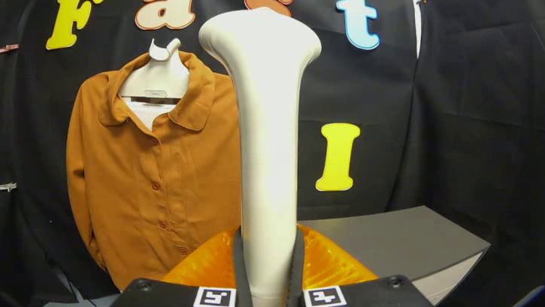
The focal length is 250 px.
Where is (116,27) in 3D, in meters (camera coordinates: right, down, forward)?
(-0.603, -0.524, 0.678)

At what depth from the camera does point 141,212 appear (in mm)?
436

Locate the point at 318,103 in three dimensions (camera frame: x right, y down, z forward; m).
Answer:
(0.170, -0.208, 0.875)

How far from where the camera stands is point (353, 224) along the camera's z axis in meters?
0.590

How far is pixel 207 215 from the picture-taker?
0.451 meters

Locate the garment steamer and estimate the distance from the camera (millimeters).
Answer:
[265,141], 116 millimeters

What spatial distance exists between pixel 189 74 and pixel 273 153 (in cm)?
39.8

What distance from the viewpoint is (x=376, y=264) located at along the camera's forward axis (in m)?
0.416

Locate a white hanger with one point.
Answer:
(156, 76)

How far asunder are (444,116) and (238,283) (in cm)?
100.5

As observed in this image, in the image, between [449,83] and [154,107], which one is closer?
[154,107]

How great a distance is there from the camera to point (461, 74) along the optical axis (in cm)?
68.6

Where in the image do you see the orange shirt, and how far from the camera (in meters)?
[152, 171], 0.426 meters

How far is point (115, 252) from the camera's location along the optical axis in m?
0.430

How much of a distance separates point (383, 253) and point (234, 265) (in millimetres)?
476

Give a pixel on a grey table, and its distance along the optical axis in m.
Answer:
(415,242), 0.467 m

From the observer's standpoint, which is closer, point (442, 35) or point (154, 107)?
point (154, 107)

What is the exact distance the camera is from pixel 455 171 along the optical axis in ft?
2.405

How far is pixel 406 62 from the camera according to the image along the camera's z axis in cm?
88.1

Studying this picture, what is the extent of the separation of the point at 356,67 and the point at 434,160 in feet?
1.771

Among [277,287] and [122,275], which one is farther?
[122,275]
